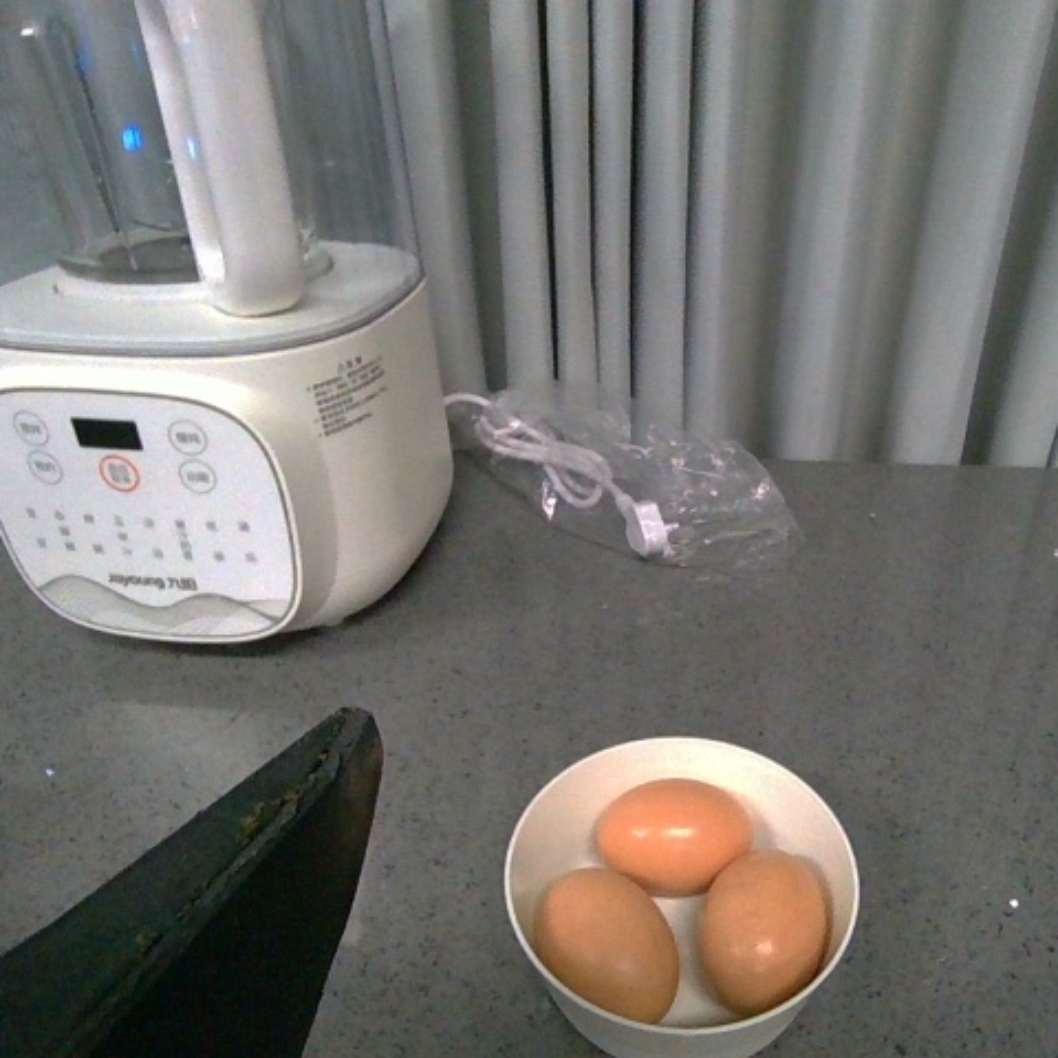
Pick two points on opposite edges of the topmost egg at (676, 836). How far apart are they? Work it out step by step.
Actual span ≈ 4.4 cm
Edge pixels: (633, 789), (713, 877)
Span in pixels = √((713 − 633)² + (877 − 789)²) = 119 px
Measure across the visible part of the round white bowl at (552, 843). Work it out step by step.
Actual span ≈ 11.6 cm
Edge pixels: (505, 897), (858, 897)
Span in pixels = 858 − 505 = 353 px
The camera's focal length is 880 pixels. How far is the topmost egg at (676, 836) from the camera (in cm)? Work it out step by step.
Distance from the camera = focal length × actual span ÷ span in pixels = 880 × 4.4 ÷ 119 = 32.5 cm
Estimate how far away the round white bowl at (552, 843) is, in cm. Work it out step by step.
Distance from the camera = focal length × actual span ÷ span in pixels = 880 × 11.6 ÷ 353 = 28.9 cm
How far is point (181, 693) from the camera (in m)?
0.433
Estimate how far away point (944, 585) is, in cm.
52.9
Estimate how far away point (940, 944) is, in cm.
32.1
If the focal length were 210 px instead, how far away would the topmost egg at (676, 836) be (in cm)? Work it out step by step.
Distance from the camera = focal length × actual span ÷ span in pixels = 210 × 4.4 ÷ 119 = 7.8 cm
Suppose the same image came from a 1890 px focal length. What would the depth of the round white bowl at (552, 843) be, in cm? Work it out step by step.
Distance from the camera = focal length × actual span ÷ span in pixels = 1890 × 11.6 ÷ 353 = 62.1 cm
